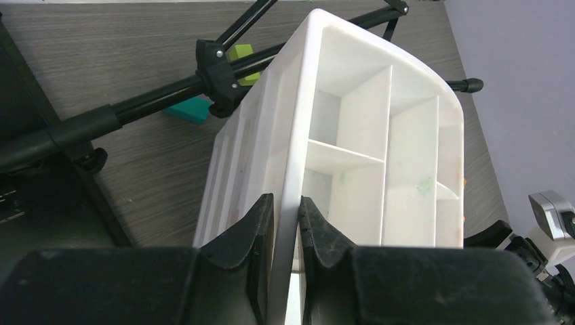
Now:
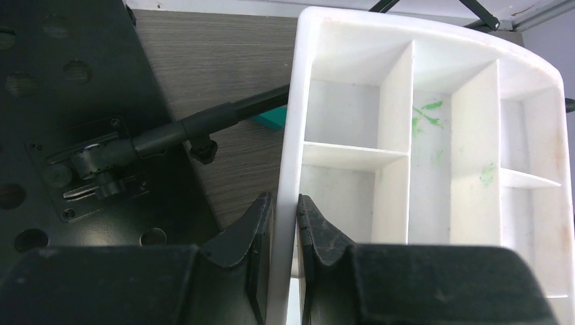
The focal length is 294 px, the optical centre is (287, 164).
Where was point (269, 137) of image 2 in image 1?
[194, 131]
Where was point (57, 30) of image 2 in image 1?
out of view
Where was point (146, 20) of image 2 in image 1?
[27, 16]
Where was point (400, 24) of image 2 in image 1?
moved
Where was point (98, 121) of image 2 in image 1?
out of view
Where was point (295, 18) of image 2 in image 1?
[208, 3]
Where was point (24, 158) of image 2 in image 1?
out of view
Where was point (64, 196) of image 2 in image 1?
out of view
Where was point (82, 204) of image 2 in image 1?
out of view
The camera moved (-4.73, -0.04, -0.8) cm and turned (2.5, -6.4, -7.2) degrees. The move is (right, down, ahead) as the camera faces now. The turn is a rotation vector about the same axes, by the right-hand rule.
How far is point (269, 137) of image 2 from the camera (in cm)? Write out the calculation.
Same point in image 1: (194, 131)
Lens distortion: small
Without the rotation = (194, 131) rotated by (-2.5, 6.4, 7.2) degrees = (233, 136)
Shift in x = 233 - 269 = -36 px
Pixels from centre = 233 - 287 = -54 px
Depth = (focal length × move right - pixels from centre × move ahead) / shift = (294 × (-4.73) - (-54) × (-0.8)) / (-36) = (-1390.62 - 43.2) / (-36) = -1433.82 / (-36) = 39.8 cm
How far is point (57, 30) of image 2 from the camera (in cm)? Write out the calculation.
Same point in image 1: out of view, so can't triangulate
Depth ≈ 26.1 cm
